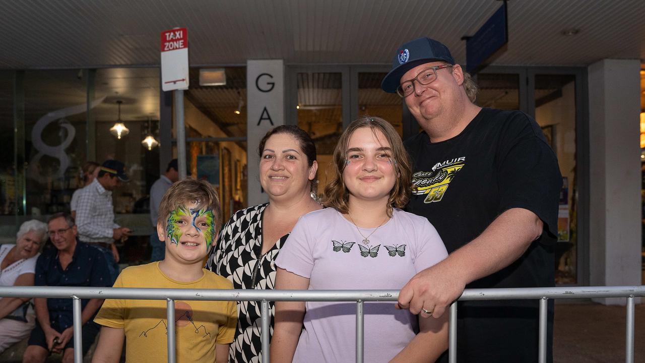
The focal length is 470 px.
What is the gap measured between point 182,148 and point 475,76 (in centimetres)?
579

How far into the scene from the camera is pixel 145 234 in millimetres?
7508

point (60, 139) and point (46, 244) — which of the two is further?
point (60, 139)

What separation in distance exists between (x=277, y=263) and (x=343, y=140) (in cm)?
53

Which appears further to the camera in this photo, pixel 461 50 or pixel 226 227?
pixel 461 50

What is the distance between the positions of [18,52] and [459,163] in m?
6.92

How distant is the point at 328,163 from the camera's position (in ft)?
7.16

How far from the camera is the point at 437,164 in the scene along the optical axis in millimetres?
2023

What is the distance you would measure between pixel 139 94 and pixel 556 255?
7192 mm

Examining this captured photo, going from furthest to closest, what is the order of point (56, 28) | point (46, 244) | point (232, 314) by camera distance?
point (56, 28)
point (46, 244)
point (232, 314)

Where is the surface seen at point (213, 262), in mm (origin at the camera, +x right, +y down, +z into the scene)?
(-563, 422, 2426)

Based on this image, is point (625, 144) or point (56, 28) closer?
point (56, 28)

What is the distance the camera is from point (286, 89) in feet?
24.2

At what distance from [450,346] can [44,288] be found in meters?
1.26

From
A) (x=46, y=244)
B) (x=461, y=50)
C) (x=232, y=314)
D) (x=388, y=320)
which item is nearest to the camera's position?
(x=388, y=320)

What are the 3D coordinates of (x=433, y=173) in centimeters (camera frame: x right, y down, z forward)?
(48, -3, 202)

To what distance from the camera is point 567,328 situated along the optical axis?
5742 millimetres

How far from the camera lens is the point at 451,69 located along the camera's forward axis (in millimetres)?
2123

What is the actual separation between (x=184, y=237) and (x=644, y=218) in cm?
1082

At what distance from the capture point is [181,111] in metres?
2.98

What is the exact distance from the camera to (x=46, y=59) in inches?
273

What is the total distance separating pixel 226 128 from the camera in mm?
7465

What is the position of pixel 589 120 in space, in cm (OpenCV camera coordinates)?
(422, -96, 739)
